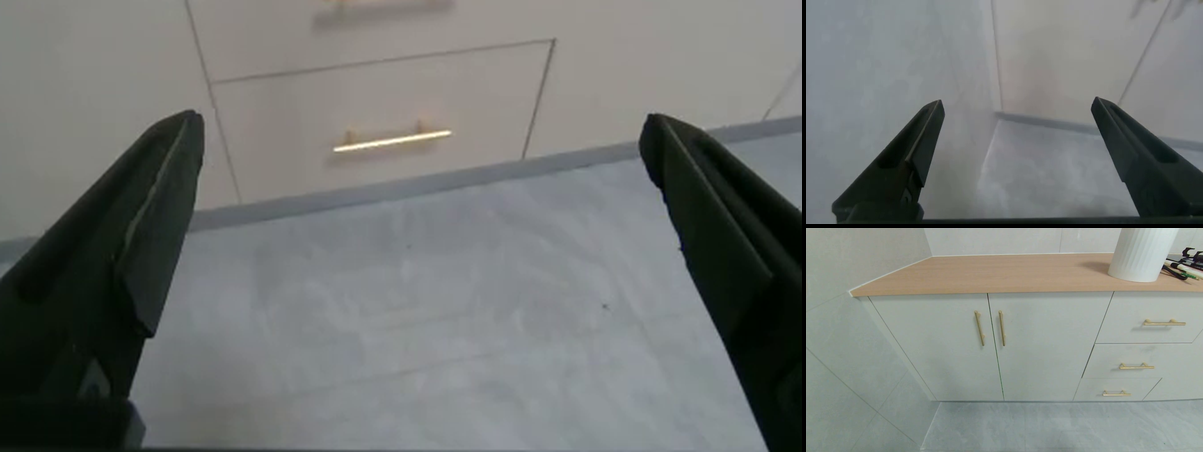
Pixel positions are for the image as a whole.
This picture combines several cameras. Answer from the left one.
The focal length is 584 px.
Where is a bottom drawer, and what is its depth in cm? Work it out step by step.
Position in the image: (386, 107)
Opposite edges: (230, 144), (535, 99)
Apparent size = √((535 − 230)² + (144 − 99)²) = 308 px
Actual size ≈ 42.4 cm
Distance = focal length × actual size / apparent size = 584 × 42.4 / 308 = 80.4 cm
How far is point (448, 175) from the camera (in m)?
0.93
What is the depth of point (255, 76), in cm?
67.1
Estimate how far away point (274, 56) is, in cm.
65.9
